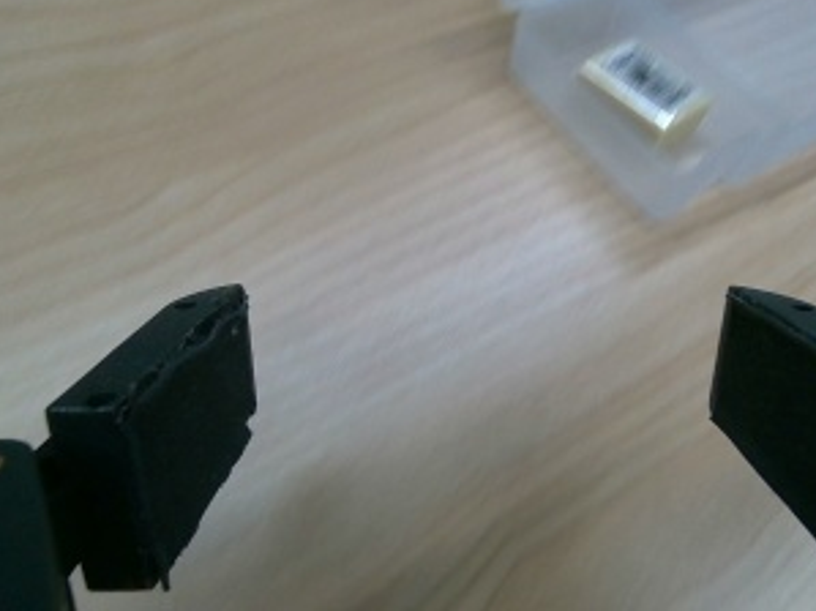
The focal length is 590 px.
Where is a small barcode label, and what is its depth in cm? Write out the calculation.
Position in the image: (645, 85)
Endpoints: (604, 52), (695, 129)
Apparent size = sqrt((695 - 604)**2 + (129 - 52)**2) = 119 px
True size ~ 3.5 cm
Distance = focal length * true size / apparent size = 590 * 3.5 / 119 = 17.4 cm
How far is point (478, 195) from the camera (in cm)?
16.1
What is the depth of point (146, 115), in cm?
16.8
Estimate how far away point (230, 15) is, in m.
0.193
